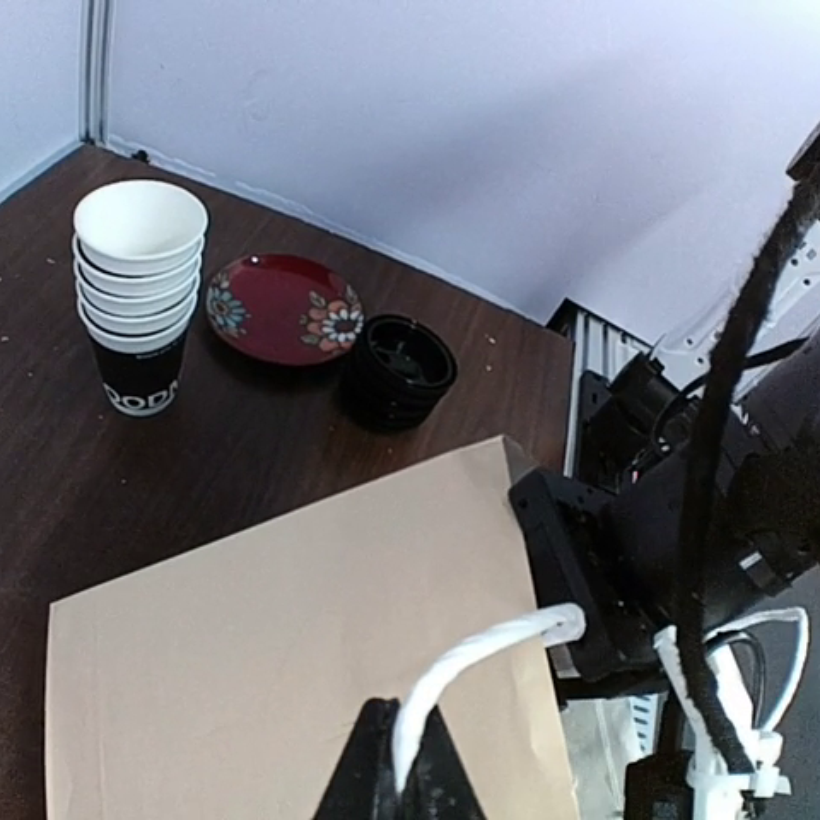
Which is the far one, the black cup at (400, 366) or the paper bag at (214, 673)?

black cup

Does the black cup at (400, 366) fit in 0.2 meters of space side to side? Write 1 for yes and 0 for no.

1

